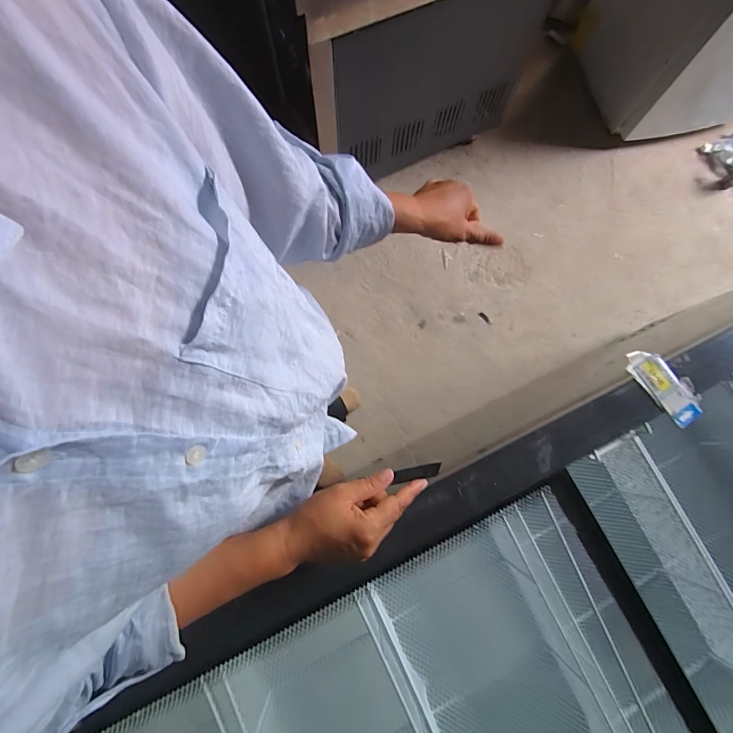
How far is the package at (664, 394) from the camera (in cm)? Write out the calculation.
Edge pixels: (630, 352), (694, 420)
True size: about 12.6 cm
Size in pixels = sqrt((694 - 630)^2 + (420 - 352)^2) = 93 px
Focal length: about 380 px
Depth = focal length * true size / size in pixels = 380 * 12.6 / 93 = 51.5 cm
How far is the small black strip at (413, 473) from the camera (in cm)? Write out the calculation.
Edge pixels: (393, 478), (440, 469)
True size: about 5.3 cm
Size in pixels = sqrt((440 - 393)^2 + (478 - 469)^2) = 48 px
Depth = focal length * true size / size in pixels = 380 * 5.3 / 48 = 42.0 cm
